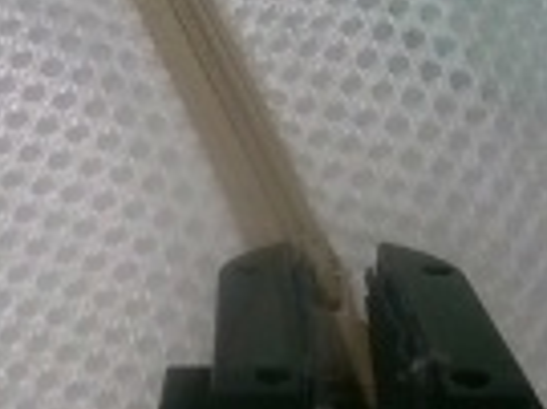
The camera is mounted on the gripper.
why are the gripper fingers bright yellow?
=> they're not yellow, they're black
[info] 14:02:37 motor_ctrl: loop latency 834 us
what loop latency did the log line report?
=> 834 us
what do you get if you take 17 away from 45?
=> 45 minus 17 is 28.
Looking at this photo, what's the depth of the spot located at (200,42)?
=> About 136 mm.
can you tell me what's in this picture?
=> a dark two-fingered gripper is at a long tan strip lying over a whitish surface with a pattern of small holes or dimples.
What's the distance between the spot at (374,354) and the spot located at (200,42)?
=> The distance is about 58 mm.
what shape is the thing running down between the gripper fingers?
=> it's long, narrow and fairly straight, like a strip.
